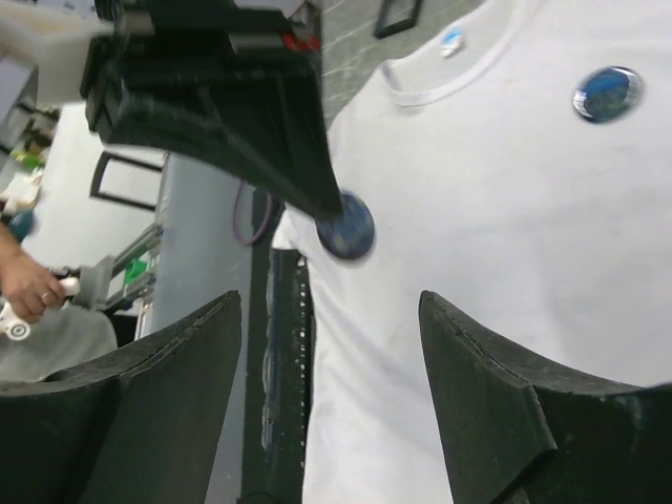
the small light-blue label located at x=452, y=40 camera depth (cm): 45.2
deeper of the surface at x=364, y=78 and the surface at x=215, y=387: surface at x=364, y=78
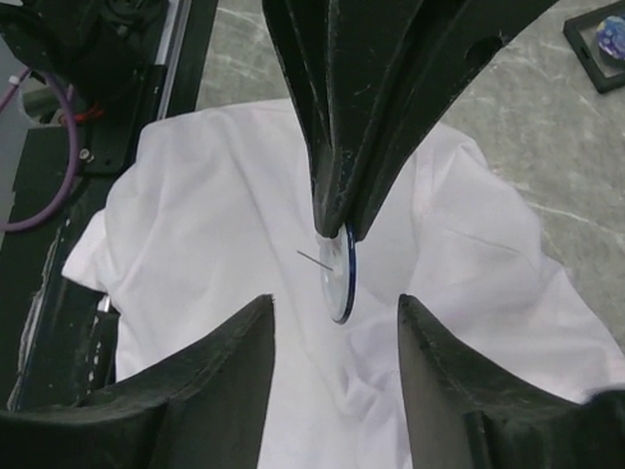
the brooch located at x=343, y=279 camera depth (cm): 16.0
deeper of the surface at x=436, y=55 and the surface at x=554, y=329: surface at x=554, y=329
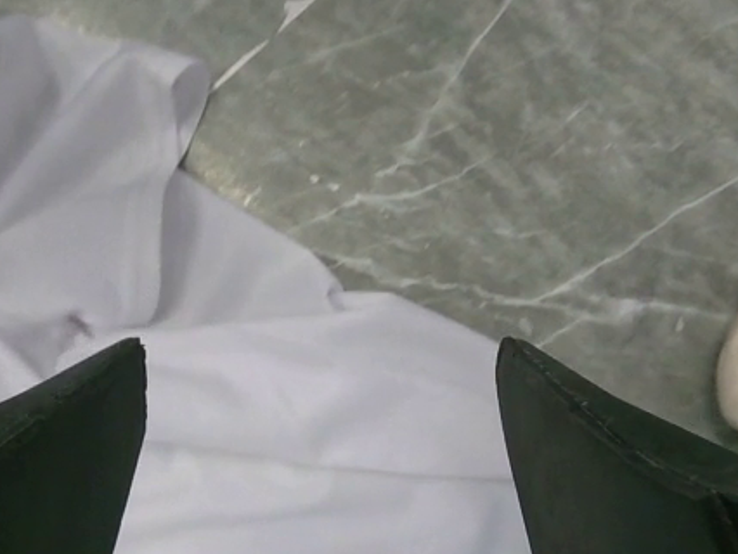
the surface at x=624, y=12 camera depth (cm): 37.2
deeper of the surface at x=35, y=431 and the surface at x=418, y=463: surface at x=418, y=463
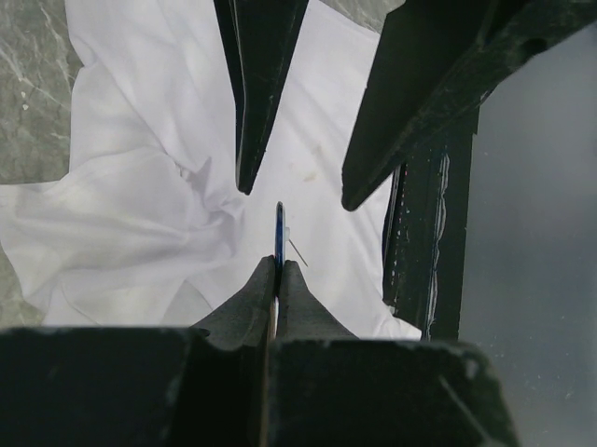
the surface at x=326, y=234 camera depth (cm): 40.9
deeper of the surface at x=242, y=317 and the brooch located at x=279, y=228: brooch located at x=279, y=228
